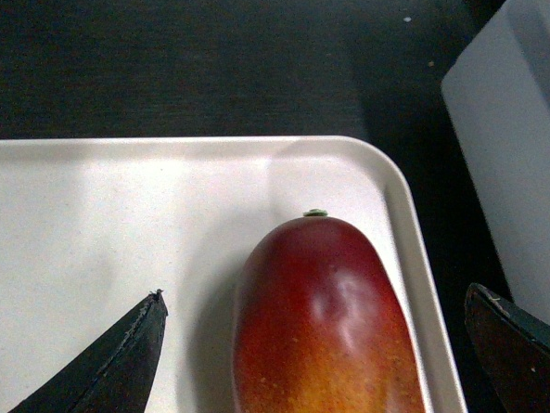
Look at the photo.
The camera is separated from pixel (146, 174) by 18 centimeters.
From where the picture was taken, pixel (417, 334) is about 17 centimeters away.
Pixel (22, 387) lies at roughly 14 centimeters from the camera.
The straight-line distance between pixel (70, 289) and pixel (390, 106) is 20 centimeters.
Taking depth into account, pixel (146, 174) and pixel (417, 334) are 15 centimeters apart.
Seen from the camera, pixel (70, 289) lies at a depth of 16 centimeters.
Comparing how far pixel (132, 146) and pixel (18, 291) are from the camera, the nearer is pixel (18, 291).
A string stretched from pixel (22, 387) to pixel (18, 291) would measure 4 centimeters.
